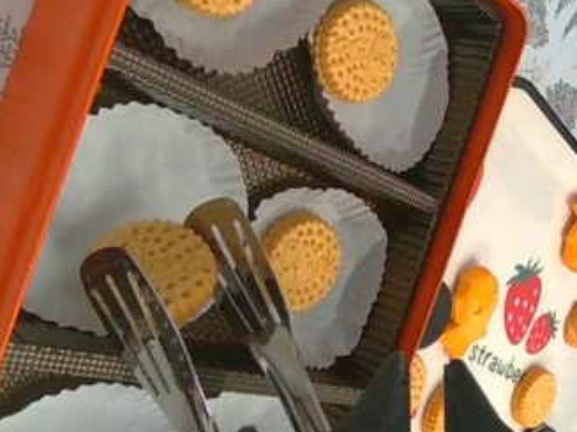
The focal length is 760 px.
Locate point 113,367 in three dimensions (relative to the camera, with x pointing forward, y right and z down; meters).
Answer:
(0.319, -0.068, 0.061)

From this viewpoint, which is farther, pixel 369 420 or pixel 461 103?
pixel 461 103

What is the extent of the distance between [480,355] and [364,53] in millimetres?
248

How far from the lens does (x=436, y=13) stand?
0.395 meters

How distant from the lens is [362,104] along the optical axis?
1.259ft

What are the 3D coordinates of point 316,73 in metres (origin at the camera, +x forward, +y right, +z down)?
(0.358, 0.014, -0.065)

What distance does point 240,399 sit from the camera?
0.381 m

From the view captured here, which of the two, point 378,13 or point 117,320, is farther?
point 378,13

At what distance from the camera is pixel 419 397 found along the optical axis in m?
0.115

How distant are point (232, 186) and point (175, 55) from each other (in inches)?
2.30

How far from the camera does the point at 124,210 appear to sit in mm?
323

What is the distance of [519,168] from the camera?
0.494 metres

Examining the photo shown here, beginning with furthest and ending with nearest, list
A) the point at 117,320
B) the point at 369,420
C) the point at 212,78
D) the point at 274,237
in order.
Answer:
the point at 274,237
the point at 212,78
the point at 117,320
the point at 369,420

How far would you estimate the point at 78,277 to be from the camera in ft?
1.022

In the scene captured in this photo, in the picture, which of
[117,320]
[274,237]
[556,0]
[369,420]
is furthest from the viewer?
[556,0]

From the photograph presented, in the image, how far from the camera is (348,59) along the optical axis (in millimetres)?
364

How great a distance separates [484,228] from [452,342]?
0.078 m

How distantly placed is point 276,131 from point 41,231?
10.0cm

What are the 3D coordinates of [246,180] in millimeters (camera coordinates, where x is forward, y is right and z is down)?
(355, -17, -16)

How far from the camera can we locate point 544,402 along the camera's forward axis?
0.566m

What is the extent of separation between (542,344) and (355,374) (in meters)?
0.238

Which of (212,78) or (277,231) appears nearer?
(212,78)
